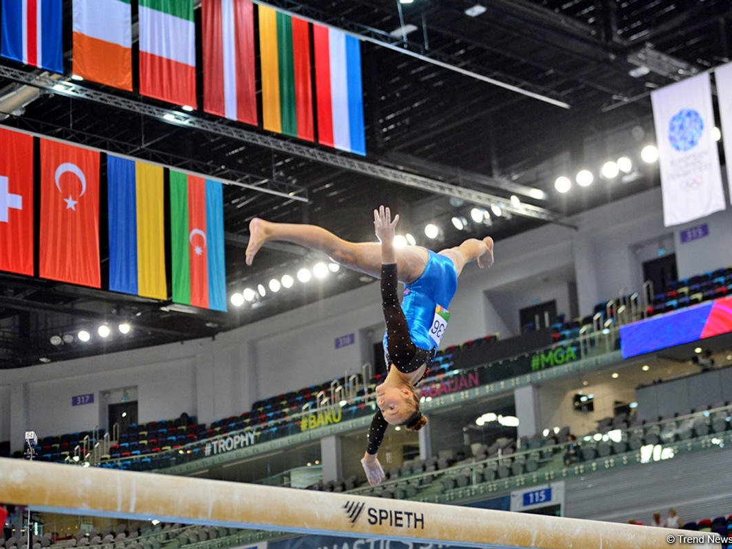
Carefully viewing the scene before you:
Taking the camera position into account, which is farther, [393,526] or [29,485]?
[393,526]

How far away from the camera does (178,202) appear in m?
17.9

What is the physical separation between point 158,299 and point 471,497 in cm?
684

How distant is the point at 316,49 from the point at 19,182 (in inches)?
195

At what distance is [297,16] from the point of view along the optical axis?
16.2m

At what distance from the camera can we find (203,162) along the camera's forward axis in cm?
2102

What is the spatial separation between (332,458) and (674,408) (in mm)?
8944

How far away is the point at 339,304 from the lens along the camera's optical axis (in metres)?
29.5

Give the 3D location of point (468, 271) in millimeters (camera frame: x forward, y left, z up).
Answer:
(27116, -2597, 87)

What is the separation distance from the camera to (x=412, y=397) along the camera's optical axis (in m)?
6.22

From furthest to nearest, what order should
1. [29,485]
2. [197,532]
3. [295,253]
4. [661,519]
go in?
1. [295,253]
2. [197,532]
3. [661,519]
4. [29,485]

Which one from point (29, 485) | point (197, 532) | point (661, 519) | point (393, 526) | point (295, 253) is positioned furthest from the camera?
point (295, 253)

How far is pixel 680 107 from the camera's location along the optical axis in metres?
17.6

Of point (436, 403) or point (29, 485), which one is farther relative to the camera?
point (436, 403)

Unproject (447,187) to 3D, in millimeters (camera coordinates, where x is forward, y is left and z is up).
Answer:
(21723, -1649, 1767)

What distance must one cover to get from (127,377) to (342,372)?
737 centimetres

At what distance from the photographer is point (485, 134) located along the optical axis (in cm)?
2271

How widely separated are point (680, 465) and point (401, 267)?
13027 millimetres

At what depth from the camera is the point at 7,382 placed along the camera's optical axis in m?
32.6

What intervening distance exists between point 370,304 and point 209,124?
1171 cm

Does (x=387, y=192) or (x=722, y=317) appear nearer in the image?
(x=722, y=317)

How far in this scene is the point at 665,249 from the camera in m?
24.0

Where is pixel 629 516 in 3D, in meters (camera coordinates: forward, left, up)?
(18.32, -4.51, -4.14)
